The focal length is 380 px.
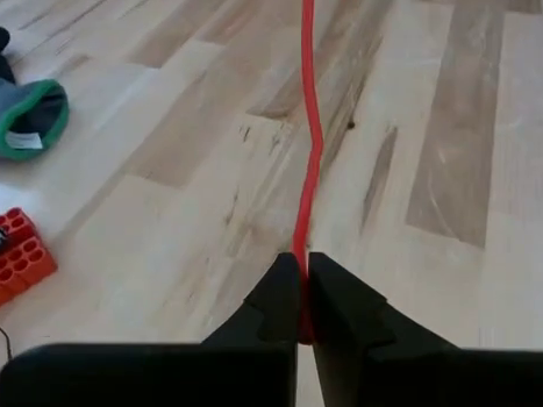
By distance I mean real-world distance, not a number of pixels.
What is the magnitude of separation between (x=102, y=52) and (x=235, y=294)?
26.7 centimetres

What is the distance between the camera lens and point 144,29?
35.7 cm

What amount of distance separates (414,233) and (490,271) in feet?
0.14

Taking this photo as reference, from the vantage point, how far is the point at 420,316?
0.609ft

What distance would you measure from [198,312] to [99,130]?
16.2 cm

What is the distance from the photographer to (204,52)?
1.080 feet

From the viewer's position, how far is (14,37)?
0.35 m

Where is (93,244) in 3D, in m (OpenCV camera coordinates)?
(-0.102, 0.024, 0.212)

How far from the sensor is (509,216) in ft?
0.72

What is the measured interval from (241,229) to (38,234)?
0.394ft

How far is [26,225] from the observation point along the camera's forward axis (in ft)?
0.66

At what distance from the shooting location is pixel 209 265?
20.3cm

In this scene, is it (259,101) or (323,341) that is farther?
(259,101)

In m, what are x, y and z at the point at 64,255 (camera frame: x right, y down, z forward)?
(-0.117, 0.029, 0.208)

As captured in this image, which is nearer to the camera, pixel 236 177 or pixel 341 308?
pixel 341 308

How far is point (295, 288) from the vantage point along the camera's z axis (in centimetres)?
7.9

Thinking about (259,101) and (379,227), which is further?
(259,101)

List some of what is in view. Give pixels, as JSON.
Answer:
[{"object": "red cord", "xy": [315, 135]}]
